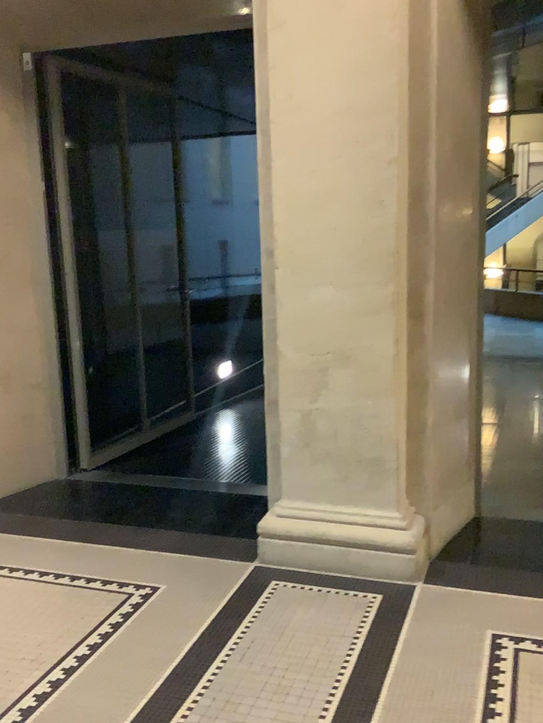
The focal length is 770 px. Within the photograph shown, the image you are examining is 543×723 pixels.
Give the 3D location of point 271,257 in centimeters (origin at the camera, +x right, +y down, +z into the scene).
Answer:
(0, -45, 336)

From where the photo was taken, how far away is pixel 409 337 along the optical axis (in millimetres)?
3271

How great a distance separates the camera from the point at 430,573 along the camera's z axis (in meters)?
3.30

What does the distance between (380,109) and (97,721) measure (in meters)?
2.44

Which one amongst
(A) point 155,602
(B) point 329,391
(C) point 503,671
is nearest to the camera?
(C) point 503,671

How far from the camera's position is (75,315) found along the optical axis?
468 centimetres

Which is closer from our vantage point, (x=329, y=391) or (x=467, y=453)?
(x=329, y=391)

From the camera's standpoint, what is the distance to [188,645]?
2807 millimetres

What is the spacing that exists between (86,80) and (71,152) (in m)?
0.45

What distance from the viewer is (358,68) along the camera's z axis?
308 cm

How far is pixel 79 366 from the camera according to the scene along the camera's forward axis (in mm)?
4746

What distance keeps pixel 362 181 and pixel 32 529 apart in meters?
2.37

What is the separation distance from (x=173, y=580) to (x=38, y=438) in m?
1.74

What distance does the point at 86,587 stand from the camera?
10.9ft

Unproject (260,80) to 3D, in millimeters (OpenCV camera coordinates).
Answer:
(-46, -1184, 3236)

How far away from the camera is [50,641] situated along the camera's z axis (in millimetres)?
2864

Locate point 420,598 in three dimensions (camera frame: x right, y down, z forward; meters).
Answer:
(0.60, 0.95, 3.10)

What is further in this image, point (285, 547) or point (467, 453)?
point (467, 453)

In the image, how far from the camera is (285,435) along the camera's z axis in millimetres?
3461

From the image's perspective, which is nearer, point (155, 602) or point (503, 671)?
point (503, 671)

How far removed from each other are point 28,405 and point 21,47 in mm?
2036

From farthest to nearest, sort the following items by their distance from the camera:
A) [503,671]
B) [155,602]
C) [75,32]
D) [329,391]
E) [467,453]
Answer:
[75,32], [467,453], [329,391], [155,602], [503,671]

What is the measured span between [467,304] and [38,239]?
2.53 m
